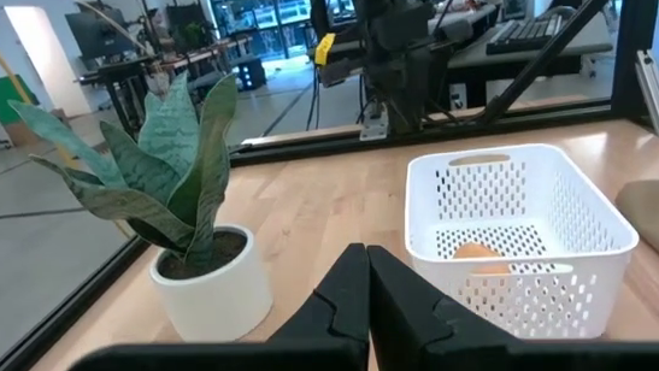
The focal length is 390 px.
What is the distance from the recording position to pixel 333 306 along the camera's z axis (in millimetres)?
70

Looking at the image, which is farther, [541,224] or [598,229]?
[541,224]

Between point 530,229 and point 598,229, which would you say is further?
point 530,229

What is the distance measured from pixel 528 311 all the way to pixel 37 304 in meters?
2.417

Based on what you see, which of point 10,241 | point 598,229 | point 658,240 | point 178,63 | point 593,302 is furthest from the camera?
point 178,63

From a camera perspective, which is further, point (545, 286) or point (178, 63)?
point (178, 63)

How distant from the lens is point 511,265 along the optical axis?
0.834 feet

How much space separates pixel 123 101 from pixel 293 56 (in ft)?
6.149

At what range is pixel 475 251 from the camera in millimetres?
336

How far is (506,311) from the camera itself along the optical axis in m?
0.274

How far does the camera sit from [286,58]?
4.562m

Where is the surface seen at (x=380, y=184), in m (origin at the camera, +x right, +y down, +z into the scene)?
(0.075, -0.001, 0.581)

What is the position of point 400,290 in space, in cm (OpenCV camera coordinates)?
(1.4, 2.1, 7.7)

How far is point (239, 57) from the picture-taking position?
451.9 centimetres

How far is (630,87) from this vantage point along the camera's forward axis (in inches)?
23.48

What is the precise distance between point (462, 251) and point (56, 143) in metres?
0.353

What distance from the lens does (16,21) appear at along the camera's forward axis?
4.088 meters

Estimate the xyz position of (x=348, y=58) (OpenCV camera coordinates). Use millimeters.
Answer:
(23, -151, 469)

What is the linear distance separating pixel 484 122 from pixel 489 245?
0.339 metres

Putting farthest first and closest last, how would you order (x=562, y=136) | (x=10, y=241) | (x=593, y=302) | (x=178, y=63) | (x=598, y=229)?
(x=178, y=63) → (x=10, y=241) → (x=562, y=136) → (x=598, y=229) → (x=593, y=302)

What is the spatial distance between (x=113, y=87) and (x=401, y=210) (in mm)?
4024

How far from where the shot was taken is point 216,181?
1.036 feet

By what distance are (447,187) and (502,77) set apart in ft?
2.075
